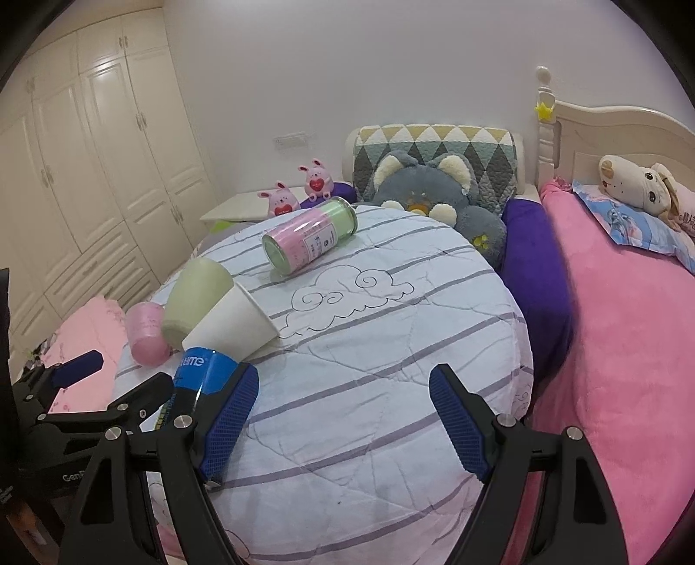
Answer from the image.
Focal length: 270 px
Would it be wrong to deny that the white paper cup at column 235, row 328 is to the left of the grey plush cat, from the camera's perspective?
yes
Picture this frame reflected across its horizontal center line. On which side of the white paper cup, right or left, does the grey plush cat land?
right
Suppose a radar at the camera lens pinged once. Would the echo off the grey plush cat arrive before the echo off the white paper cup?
no
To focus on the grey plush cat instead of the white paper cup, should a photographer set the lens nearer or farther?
farther
